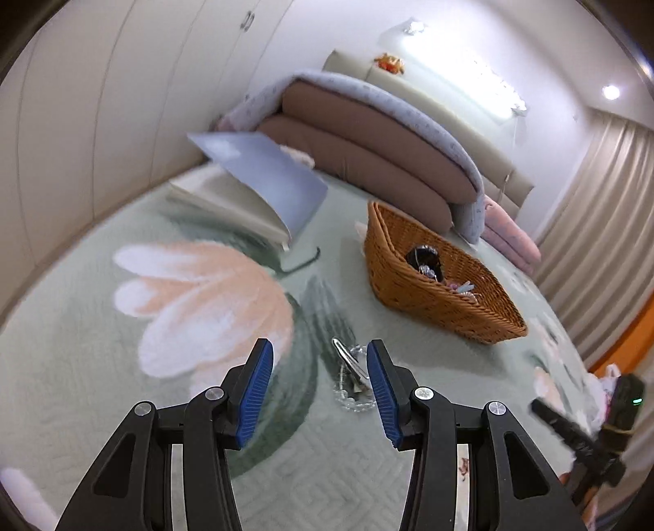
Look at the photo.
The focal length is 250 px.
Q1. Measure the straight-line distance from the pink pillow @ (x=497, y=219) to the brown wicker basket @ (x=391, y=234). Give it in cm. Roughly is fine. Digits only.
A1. 117

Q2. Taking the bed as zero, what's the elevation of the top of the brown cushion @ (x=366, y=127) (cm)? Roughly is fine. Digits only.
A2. 19

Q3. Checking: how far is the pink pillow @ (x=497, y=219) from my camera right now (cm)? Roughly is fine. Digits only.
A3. 113

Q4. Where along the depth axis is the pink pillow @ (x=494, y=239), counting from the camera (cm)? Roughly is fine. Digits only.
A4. 120

